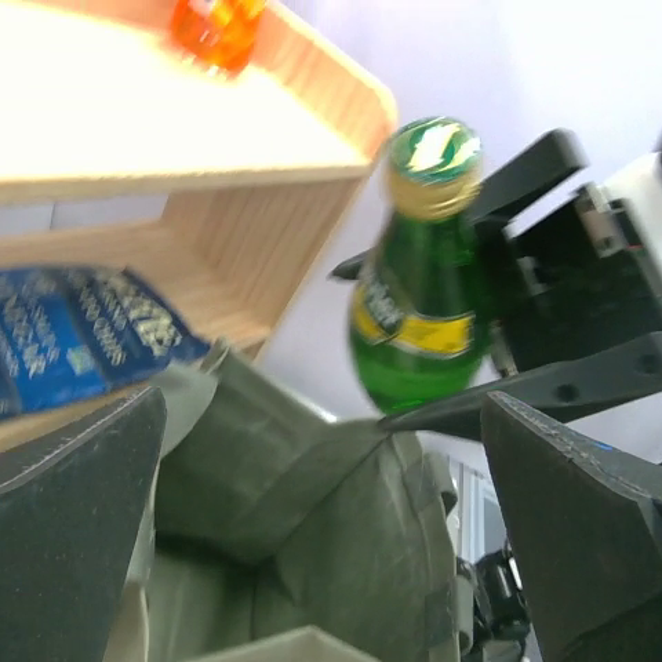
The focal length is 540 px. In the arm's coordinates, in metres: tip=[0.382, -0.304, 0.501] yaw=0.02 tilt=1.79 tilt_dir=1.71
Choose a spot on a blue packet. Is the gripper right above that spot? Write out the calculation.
Blue packet: at (13, 344)
Going straight down, the gripper lands at: (248, 506)
Offset right in the image ≈ -0.146 m
Offset up in the image ≈ 0.205 m
Image right, in the arm's axes = (cos(yaw), sin(yaw)) = (cos(0.02), sin(0.02)) = (1.000, 0.020)
Image up, in the arm's axes = (-sin(yaw), cos(yaw)) = (-0.020, 1.000)
Move = offset right × image right + offset up × image up = -0.146 × (1.000, 0.020) + 0.205 × (-0.020, 1.000) = (-0.150, 0.202) m
Goal = tip + move = (0.382, -0.304) + (-0.150, 0.202) = (0.232, -0.102) m
Length of the move = √((-0.150)² + 0.202²) = 0.252 m
Lined up (within 0.02 m)? 0.252 ≥ 0.02, so no
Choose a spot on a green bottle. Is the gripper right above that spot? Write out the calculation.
Green bottle: at (421, 313)
Going straight down, the gripper lands at: (248, 506)
Offset right in the image ≈ 0.038 m
Offset up in the image ≈ 0.061 m
Image right, in the arm's axes = (cos(yaw), sin(yaw)) = (cos(0.02), sin(0.02)) = (1.000, 0.020)
Image up, in the arm's axes = (-sin(yaw), cos(yaw)) = (-0.020, 1.000)
Move = offset right × image right + offset up × image up = 0.038 × (1.000, 0.020) + 0.061 × (-0.020, 1.000) = (0.037, 0.062) m
Goal = tip + move = (0.382, -0.304) + (0.037, 0.062) = (0.419, -0.242) m
Length of the move = √(0.037² + 0.062²) = 0.072 m
Lined up (within 0.02 m)? 0.072 ≥ 0.02, so no
